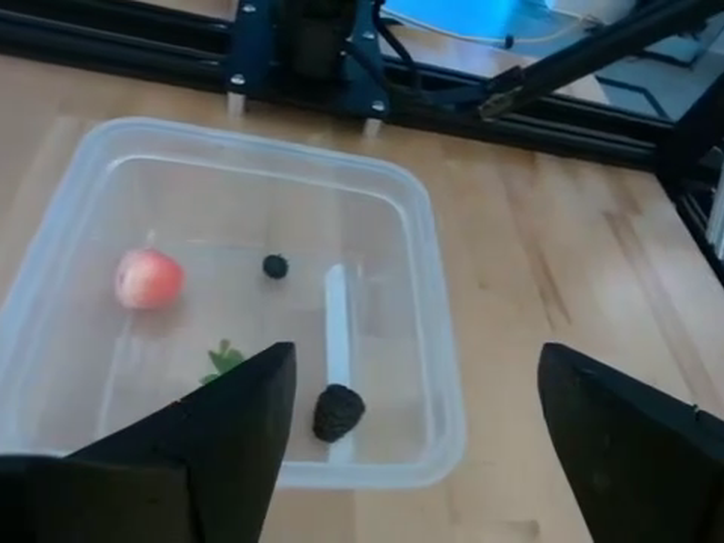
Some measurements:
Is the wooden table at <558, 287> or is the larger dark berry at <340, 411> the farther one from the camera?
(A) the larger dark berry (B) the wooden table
(B)

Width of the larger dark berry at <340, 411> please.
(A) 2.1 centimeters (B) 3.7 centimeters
(A)

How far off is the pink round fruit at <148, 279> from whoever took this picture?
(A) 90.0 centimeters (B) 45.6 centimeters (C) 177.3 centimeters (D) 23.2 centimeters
(D)

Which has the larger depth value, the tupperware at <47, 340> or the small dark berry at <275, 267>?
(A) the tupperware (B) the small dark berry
(B)

